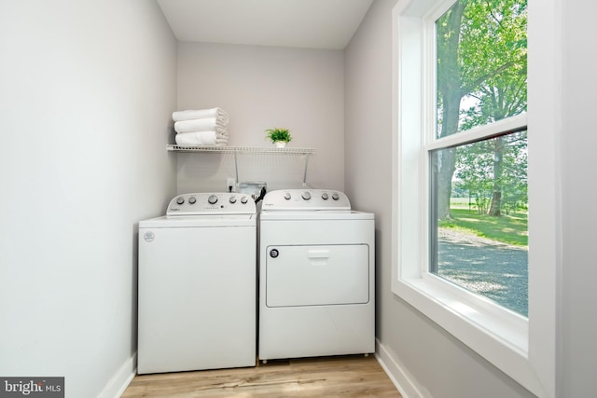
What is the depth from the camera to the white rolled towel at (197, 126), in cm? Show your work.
Opposite edges: (174, 126), (227, 124)
Real size parallel to the image plane ~ 38.4 cm
Size in the image = sqrt((227 - 174)**2 + (126 - 124)**2) = 53 px
Focal length ~ 300 px
Distance from the camera = focal length * real size / size in the image = 300 * 38.4 / 53 = 217.4 cm
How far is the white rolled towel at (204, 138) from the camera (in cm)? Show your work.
Opposite edges: (174, 138), (228, 138)
Real size parallel to the image plane ~ 38.3 cm
Size in the image = 228 - 174 = 54 px
Distance from the camera = focal length * real size / size in the image = 300 * 38.3 / 54 = 212.8 cm
